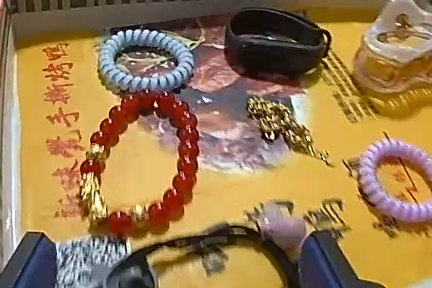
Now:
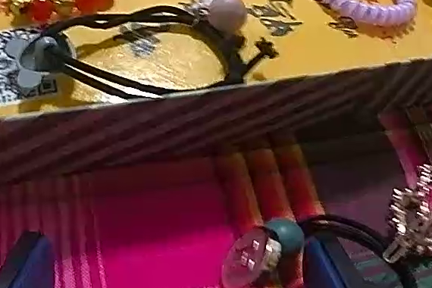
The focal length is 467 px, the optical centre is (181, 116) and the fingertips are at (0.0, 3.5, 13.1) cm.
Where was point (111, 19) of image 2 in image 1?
[186, 240]
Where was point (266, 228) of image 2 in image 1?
out of view
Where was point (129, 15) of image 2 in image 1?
[201, 234]
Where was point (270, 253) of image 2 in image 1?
out of view
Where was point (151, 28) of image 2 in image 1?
[219, 243]
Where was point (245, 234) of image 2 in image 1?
out of view
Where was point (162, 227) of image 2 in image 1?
out of view
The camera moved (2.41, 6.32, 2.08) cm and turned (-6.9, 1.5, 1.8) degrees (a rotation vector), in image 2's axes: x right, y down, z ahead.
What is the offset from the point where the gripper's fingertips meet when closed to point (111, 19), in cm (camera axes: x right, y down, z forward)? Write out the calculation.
In image 1: (186, 240)
Lens distortion: small
Corrected for the turn = (186, 240) rotated by (6.9, -1.5, -1.8) degrees = (177, 181)
Parallax in y = 181 - 19 = 162 px
Pixels from centre = 181 - 116 = 65 px
Depth = (focal length * move down - pixels from centre * move ahead) / parallax = (467 * 6.32 - 65 * 2.08) / 162 = (2951.44 - 135.2) / 162 = 2816.24 / 162 = 17.4 cm
Right of the camera = (x - centre x) * depth / focal length = (111 - 181) * 17.4 / 467 = -2.6 cm
Down from the camera = (y - centre y) * depth / focal length = (19 - 116) * 17.4 / 467 = -3.6 cm
Offset = (right, down, depth) - fingertips = (-2.6, -3.6, 17.4) - (0.0, 3.5, 13.1) = (-2.6, -7.1, 4.3) cm
If I closed now, would that point be between the fingertips? no
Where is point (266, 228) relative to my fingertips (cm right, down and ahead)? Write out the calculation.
In image 1: out of view, so can't triangulate
Depth ≈ 12.1 cm
Right of the camera = (x - centre x) * depth / focal length = (266 - 181) * 12.1 / 467 = 2.2 cm
Down from the camera = (y - centre y) * depth / focal length = (228 - 116) * 12.1 / 467 = 2.9 cm
Offset = (right, down, depth) - fingertips = (2.2, 2.9, 12.1) - (0.0, 3.5, 13.1) = (2.2, -0.6, -1.0) cm
If I closed now, would that point be between the fingertips? maybe
